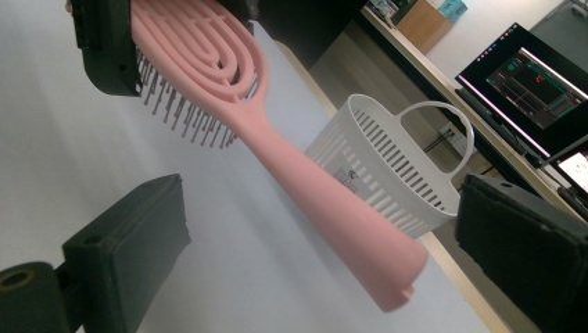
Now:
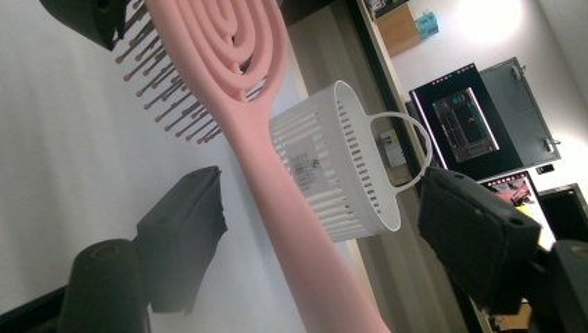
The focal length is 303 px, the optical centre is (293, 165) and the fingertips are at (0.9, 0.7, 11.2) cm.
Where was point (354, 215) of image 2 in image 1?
[405, 210]
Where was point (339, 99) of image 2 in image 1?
[357, 110]
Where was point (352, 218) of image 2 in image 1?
[404, 213]
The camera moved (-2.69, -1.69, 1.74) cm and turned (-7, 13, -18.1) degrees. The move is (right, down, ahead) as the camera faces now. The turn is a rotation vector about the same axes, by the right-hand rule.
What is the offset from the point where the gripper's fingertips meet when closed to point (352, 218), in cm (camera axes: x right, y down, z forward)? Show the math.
Same point in image 1: (404, 213)
Lens distortion: small
Without the rotation = (404, 213) rotated by (7, -13, 18.1) degrees = (318, 194)
Shift in x = 318 − 352 = -34 px
Pixels from centre = 318 − 293 = 25 px
Depth = (focal length × move right − pixels from centre × move ahead) ÷ shift = (303 × (-2.69) − 25 × 1.74) ÷ (-34) = (-815.07 − 43.5) ÷ (-34) = -858.57 ÷ (-34) = 25.3 cm
Right of the camera = (x − centre x) × depth ÷ focal length = (352 − 293) × 25.3 ÷ 303 = 4.9 cm
Down from the camera = (y − centre y) × depth ÷ focal length = (218 − 165) × 25.3 ÷ 303 = 4.4 cm
From the fingertips = (right, down, depth) − fingertips = (4.9, 4.4, 25.3) − (0.9, 0.7, 11.2) = (4.0, 3.7, 14.1) cm
Between the fingers? no
